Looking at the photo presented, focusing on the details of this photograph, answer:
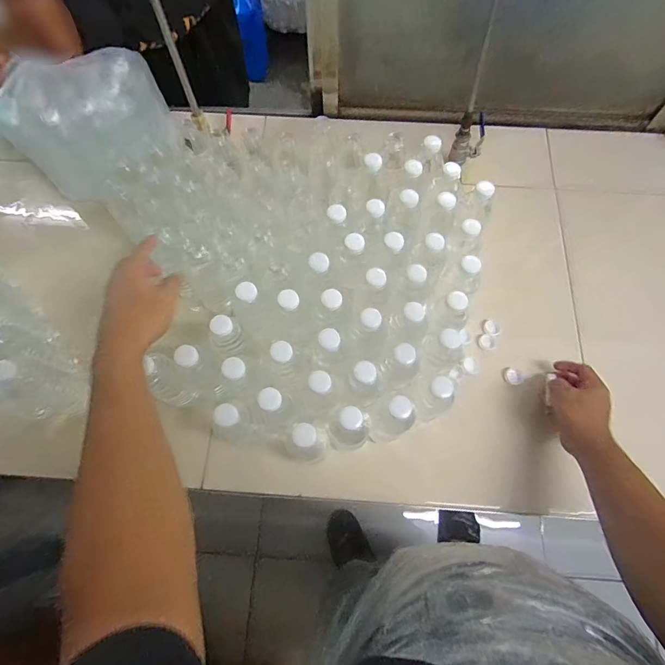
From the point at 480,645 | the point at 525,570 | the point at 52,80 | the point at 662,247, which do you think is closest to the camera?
the point at 480,645

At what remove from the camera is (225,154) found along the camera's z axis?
2.151ft

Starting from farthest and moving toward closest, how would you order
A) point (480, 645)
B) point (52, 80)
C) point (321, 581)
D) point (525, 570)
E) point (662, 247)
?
point (321, 581)
point (662, 247)
point (52, 80)
point (525, 570)
point (480, 645)

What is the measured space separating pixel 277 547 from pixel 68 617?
1201 millimetres

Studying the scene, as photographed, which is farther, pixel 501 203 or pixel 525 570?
pixel 501 203

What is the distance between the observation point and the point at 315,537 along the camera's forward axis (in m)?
1.355

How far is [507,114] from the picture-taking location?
0.903m

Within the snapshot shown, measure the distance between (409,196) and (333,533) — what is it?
1.176m

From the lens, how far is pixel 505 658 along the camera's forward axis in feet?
0.878

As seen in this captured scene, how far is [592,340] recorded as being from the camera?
1050 millimetres

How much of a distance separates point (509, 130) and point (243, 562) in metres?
1.460

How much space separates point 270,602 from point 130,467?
1.221 m

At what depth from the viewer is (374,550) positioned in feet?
4.429

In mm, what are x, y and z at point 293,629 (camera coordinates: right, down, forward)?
(-127, 957, 1280)

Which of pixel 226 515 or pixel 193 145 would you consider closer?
pixel 193 145

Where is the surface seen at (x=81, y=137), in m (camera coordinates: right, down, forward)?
(-0.434, -0.337, 0.688)

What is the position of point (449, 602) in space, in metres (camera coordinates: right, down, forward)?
(0.093, 0.215, 0.316)

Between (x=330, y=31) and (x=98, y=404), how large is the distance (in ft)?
2.405

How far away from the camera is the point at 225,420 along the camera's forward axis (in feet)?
1.522

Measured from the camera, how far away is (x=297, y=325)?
58.2 cm

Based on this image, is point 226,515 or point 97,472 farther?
point 226,515

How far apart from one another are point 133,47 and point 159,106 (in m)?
0.107

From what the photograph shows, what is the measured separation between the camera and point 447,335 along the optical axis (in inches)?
19.56
